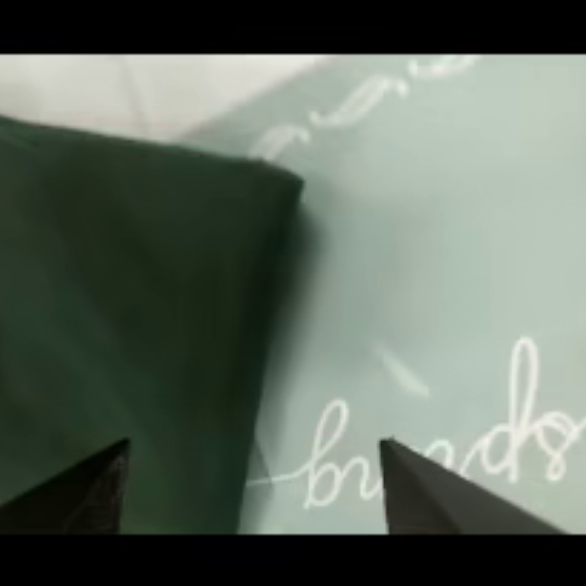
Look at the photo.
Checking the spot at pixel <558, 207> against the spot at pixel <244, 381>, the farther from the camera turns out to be the spot at pixel <244, 381>.
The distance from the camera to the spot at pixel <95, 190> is 25.1 centimetres.
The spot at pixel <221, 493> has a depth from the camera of 27.4 centimetres.
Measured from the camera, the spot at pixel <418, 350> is 23.1 centimetres away.
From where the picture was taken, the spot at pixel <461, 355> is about 22.5 centimetres away.
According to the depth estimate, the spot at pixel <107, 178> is 24.9 centimetres from the camera.
